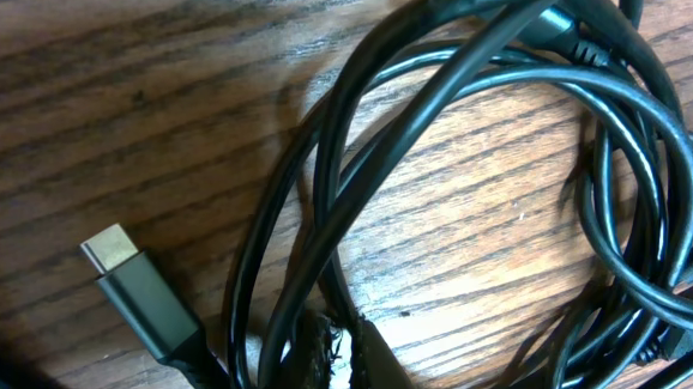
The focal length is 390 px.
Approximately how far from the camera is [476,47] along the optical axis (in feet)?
0.20

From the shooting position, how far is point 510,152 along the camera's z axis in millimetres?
102

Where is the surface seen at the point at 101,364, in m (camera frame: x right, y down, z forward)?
(-0.055, 0.038, 0.085)

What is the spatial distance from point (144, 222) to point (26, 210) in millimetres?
20

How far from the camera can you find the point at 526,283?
117mm

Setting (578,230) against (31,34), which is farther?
(578,230)

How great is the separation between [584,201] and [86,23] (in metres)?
0.12

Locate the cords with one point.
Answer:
(476,68)

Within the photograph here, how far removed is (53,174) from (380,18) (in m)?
0.07

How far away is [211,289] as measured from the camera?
3.46 inches

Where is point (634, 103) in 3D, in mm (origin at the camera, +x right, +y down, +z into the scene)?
(65, -21, 87)

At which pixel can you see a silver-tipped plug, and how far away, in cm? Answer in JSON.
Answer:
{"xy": [114, 250], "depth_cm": 7.7}

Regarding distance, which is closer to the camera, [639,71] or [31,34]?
[31,34]

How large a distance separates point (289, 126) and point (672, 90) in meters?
0.09

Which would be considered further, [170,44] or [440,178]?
[440,178]

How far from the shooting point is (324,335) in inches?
3.39

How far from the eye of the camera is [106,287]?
0.07 meters

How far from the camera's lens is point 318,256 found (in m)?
0.07

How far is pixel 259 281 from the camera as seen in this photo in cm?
9.1
